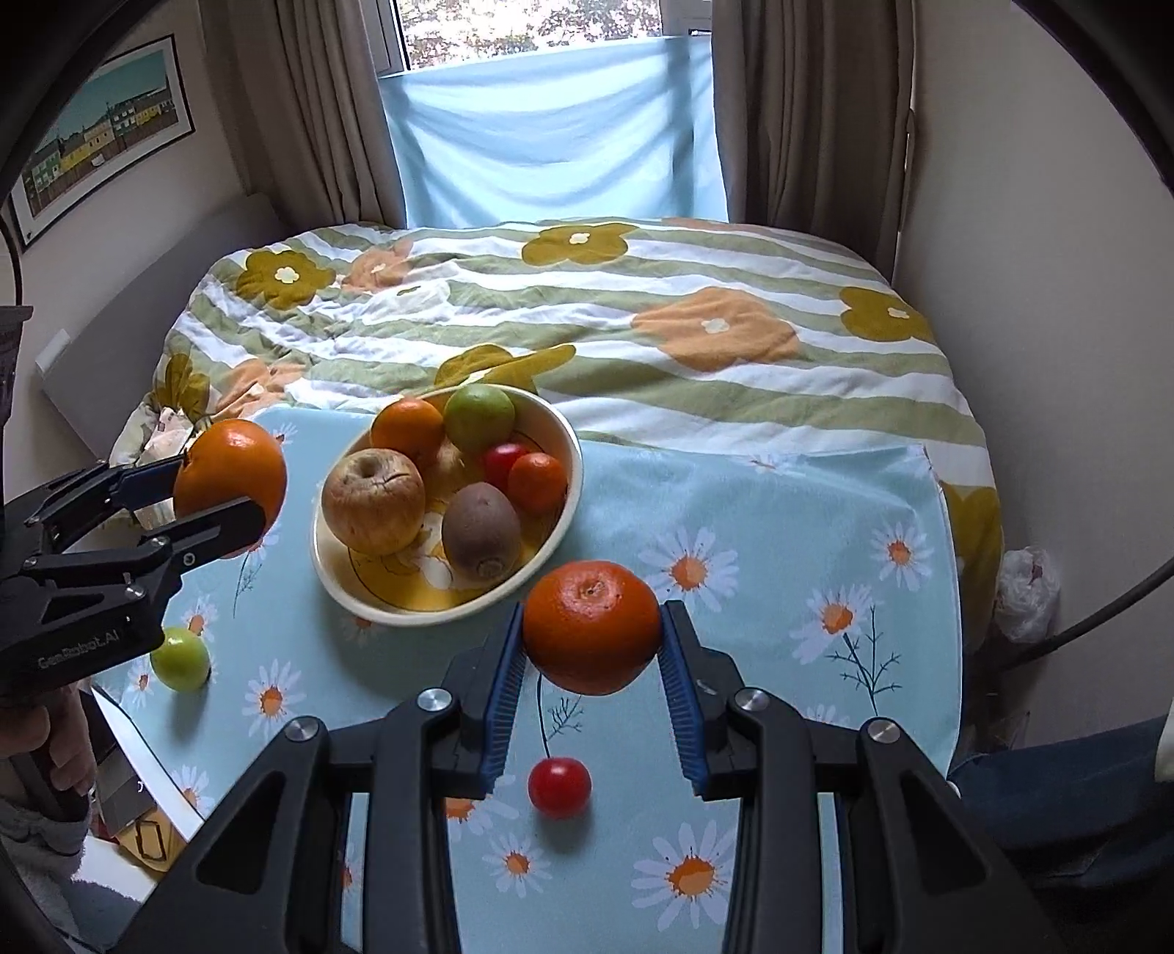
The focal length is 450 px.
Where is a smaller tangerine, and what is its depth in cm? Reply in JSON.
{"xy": [592, 626], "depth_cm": 10.3}
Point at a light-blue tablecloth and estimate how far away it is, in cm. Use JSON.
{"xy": [770, 660], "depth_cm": 23.1}
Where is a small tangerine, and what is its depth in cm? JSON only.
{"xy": [537, 482], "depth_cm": 27.7}
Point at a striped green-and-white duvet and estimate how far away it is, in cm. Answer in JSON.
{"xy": [660, 330], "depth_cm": 71.8}
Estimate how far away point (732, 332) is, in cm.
69.3
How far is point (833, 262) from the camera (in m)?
0.872
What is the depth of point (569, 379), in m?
0.640
